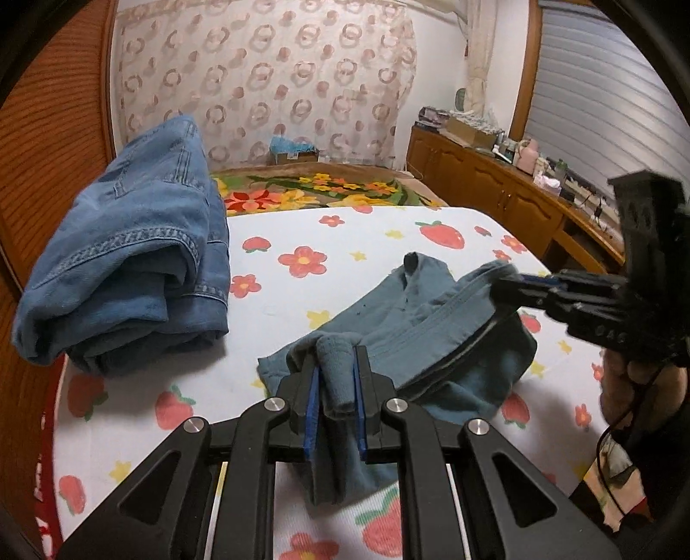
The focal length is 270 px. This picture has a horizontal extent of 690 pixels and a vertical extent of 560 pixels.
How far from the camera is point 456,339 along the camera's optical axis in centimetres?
16.7

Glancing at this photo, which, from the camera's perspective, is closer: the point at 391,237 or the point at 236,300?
the point at 236,300

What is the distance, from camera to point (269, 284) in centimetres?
26.2

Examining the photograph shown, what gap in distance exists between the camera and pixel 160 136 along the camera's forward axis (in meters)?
0.20

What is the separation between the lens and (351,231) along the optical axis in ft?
1.17

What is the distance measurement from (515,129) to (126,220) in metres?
2.22

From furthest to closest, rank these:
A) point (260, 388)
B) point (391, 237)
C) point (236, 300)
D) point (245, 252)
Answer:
point (391, 237), point (245, 252), point (236, 300), point (260, 388)

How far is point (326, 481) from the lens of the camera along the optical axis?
124 mm

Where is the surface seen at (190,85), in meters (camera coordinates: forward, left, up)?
(1.237, 1.035, 1.425)

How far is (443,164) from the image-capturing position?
171.8 centimetres

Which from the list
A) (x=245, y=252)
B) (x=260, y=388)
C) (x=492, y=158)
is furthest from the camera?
(x=492, y=158)

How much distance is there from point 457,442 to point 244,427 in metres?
0.06

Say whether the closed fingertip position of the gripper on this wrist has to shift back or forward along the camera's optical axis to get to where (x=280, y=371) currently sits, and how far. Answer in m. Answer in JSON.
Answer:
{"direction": "forward", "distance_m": 0.059}

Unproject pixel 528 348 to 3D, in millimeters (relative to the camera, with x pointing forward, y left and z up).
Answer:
(189, -167, -52)

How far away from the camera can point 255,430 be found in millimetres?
64

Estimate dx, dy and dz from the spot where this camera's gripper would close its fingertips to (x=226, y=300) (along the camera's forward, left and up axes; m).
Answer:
(0.070, 0.089, 0.026)

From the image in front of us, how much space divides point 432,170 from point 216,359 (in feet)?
6.89

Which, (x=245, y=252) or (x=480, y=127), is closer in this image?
(x=245, y=252)

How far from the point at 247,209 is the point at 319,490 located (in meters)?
0.99

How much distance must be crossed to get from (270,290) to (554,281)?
0.827ft

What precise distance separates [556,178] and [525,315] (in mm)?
1635

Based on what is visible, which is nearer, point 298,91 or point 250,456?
point 250,456

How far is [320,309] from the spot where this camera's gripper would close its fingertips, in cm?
11.8

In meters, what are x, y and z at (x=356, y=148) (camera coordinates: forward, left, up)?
(1.948, -0.140, 1.140)

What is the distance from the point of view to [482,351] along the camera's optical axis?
0.625ft

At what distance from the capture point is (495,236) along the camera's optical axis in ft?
1.38

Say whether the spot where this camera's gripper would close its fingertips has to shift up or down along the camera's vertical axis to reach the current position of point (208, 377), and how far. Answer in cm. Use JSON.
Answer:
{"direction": "down", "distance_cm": 3.3}
